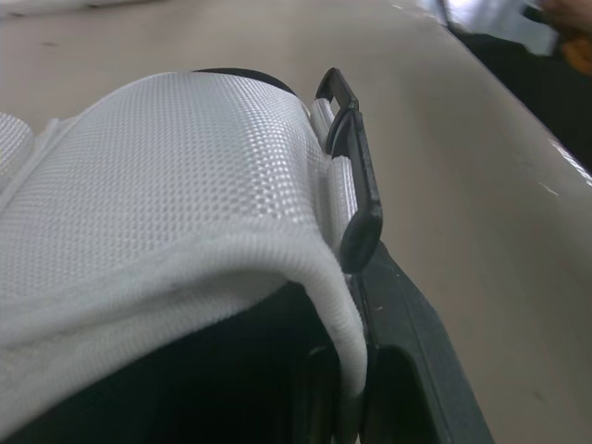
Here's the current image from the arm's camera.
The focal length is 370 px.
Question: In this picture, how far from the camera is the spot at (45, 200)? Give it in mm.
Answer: about 70mm

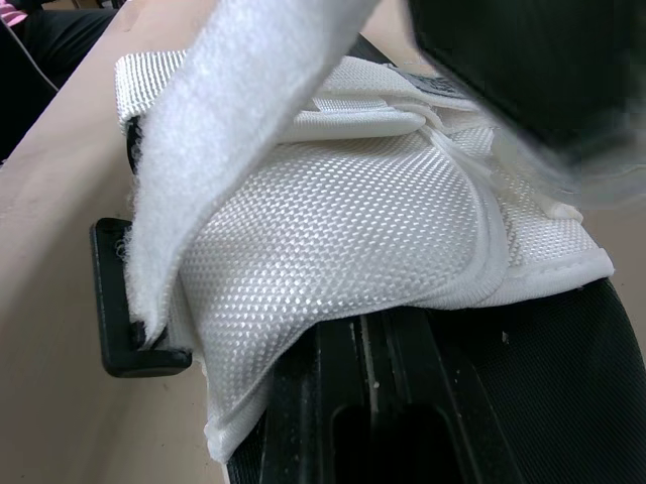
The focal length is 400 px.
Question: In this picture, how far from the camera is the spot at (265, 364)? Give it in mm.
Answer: about 62mm

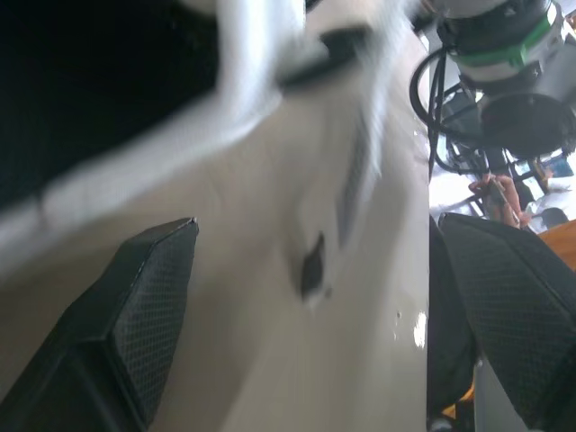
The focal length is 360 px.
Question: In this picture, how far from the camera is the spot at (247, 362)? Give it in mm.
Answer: about 100mm

